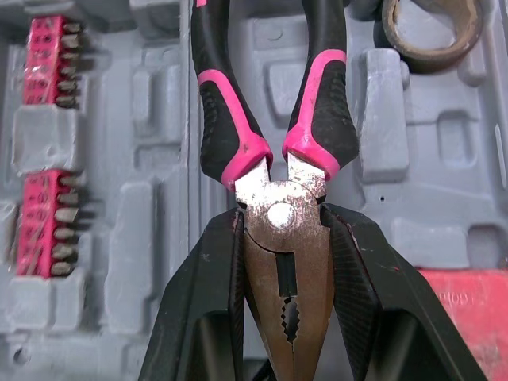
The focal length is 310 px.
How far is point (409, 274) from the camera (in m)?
0.065
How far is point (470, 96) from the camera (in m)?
0.129
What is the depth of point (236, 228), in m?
0.083
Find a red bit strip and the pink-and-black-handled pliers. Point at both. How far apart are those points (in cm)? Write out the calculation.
Red bit strip: at (43, 230), depth ≈ 13.2 cm
Pink-and-black-handled pliers: at (288, 258), depth ≈ 8.3 cm
Offset across the image ≈ 10.1 cm
Depth offset = 13.2 - 8.3 = 4.9 cm
Straight-line distance = √(offset across the image² + depth offset²) = √(10.1² + 4.9²) = 11.2 cm
